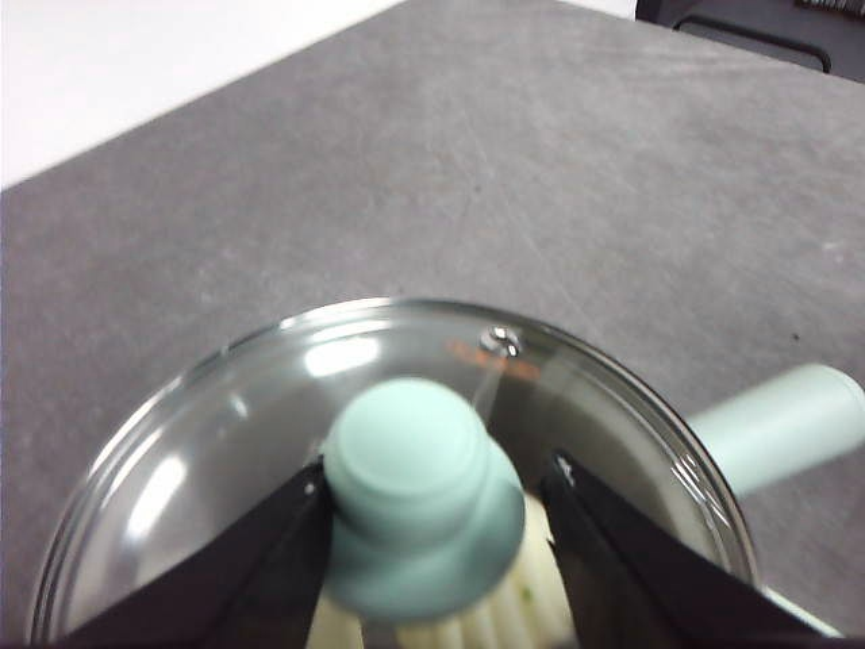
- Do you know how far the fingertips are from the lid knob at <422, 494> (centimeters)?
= 1.6
